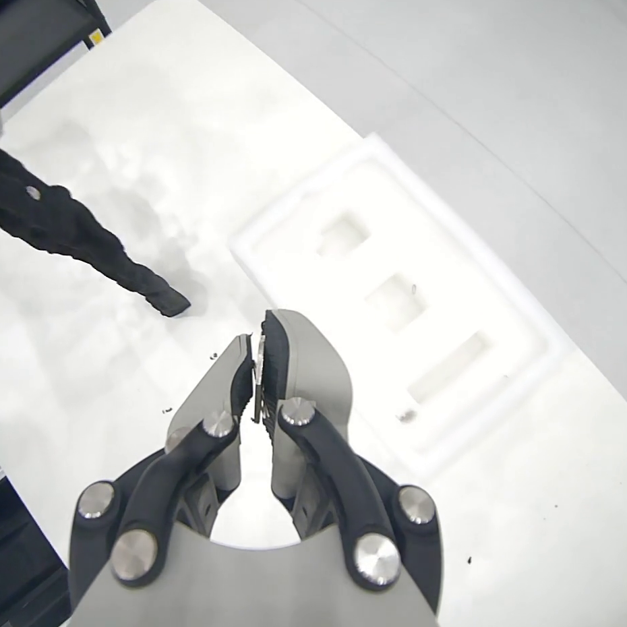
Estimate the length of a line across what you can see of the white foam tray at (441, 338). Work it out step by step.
True size ≈ 31.6 cm
Edge pixels: (296, 186), (497, 420)
Size in the image = √((497 − 296)² + (420 − 186)²) = 308 px
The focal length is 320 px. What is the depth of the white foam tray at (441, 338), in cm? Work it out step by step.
Depth = focal length × true size ÷ size in the image = 320 × 31.6 ÷ 308 = 32.8 cm
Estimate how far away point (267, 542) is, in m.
0.341
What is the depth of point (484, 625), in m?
0.309
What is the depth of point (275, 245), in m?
0.343
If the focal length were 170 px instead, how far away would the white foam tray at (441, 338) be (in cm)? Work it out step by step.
Depth = focal length × true size ÷ size in the image = 170 × 31.6 ÷ 308 = 17.4 cm
